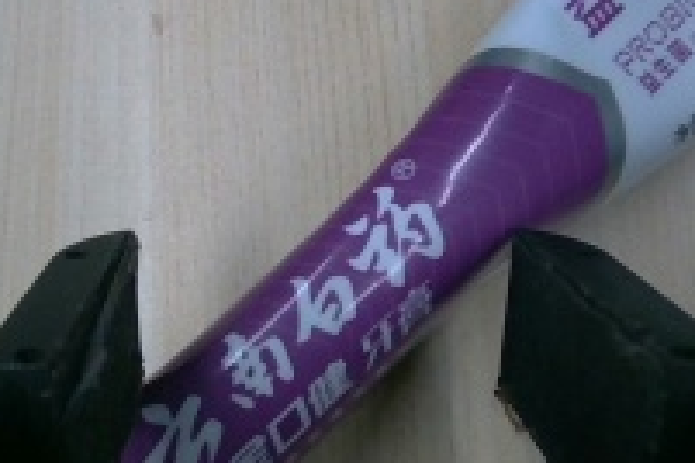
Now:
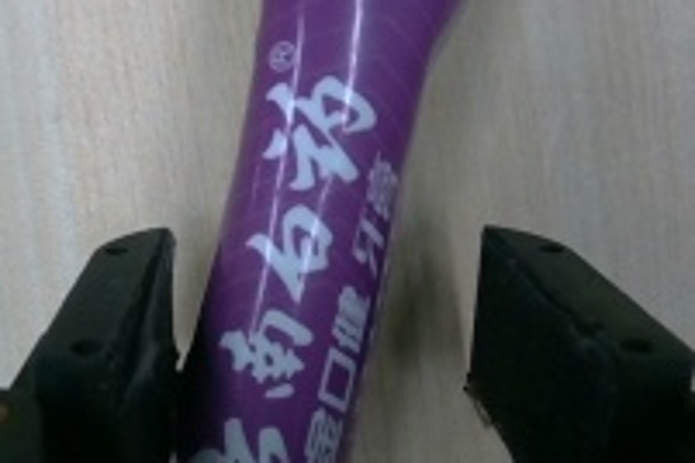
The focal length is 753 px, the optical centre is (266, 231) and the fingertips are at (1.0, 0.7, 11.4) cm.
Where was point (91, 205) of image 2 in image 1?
[170, 294]
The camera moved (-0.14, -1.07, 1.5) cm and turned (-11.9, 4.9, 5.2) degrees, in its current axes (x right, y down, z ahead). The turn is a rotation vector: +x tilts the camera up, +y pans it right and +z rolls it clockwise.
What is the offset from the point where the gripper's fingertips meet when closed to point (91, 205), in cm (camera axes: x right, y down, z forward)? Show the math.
Same point in image 1: (170, 294)
Lens distortion: small
Without the rotation = (170, 294) rotated by (11.9, -4.9, -5.2) degrees = (102, 148)
Disparity in y = 148 - 205 = -57 px
Pixels from centre = 148 - 231 = -83 px
Depth = (focal length · move down - pixels from centre · move ahead) / disparity = (753 · (-1.07) - (-83) · 1.5) / (-57) = (-805.71 - (-124.5)) / (-57) = -681.21 / (-57) = 12.0 cm
Right of the camera = (x - centre x) · depth / focal length = (91 - 266) · 12.0 / 753 = -2.8 cm
Down from the camera = (y - centre y) · depth / focal length = (205 - 231) · 12.0 / 753 = -0.4 cm
From the fingertips = (right, down, depth) - fingertips = (-2.8, -0.4, 12.0) - (1.0, 0.7, 11.4) = (-3.8, -1.1, 0.6) cm
Would the fingertips close on that exact spot? maybe
